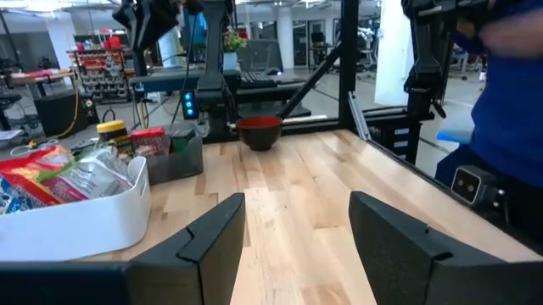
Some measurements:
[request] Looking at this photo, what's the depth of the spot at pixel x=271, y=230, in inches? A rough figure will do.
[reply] Roughly 15 in from the viewpoint.
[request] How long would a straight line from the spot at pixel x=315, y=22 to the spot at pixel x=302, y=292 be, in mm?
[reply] Best guess: 4254 mm.
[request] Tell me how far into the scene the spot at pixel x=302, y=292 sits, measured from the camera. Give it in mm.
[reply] It's about 282 mm away.
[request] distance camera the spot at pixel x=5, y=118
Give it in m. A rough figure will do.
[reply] Roughly 4.44 m.
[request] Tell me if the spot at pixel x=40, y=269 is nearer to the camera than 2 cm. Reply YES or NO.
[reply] NO
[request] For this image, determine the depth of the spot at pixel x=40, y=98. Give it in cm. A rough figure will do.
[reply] Roughly 423 cm from the viewpoint.
